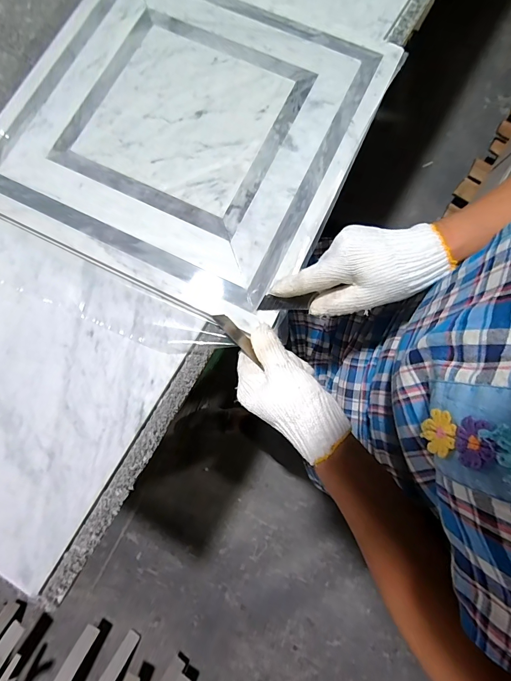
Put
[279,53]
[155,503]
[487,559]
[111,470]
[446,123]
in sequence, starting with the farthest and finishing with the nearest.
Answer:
[446,123]
[155,503]
[279,53]
[111,470]
[487,559]

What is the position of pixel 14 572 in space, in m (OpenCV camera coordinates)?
(-0.229, 0.216, 0.344)

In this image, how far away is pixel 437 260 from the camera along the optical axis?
28.5 cm

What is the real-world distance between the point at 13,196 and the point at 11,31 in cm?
27.2

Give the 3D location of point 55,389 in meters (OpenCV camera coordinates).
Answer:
(-0.210, 0.049, 0.359)

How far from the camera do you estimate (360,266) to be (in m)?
0.290

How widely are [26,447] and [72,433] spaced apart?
0.156ft

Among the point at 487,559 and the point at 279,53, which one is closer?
the point at 487,559

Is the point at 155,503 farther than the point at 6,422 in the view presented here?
Yes

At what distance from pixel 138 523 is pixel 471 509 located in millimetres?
1190

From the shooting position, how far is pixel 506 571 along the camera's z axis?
0.175 m

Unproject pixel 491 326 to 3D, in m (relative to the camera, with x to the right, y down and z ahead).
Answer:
(0.131, -0.009, 0.192)

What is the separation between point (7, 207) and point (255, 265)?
0.291 m

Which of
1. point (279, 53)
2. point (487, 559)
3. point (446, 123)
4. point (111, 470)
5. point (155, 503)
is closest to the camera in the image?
point (487, 559)

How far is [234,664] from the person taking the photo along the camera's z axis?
3.667 feet

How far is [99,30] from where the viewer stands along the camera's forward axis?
39.0 cm

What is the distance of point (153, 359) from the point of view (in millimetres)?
363

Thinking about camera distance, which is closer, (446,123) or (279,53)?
(279,53)

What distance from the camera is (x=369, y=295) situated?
30.2cm

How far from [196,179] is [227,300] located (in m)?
0.147

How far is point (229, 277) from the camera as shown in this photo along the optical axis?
0.358 metres

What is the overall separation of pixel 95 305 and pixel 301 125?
31.5cm

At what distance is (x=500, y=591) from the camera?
0.607ft
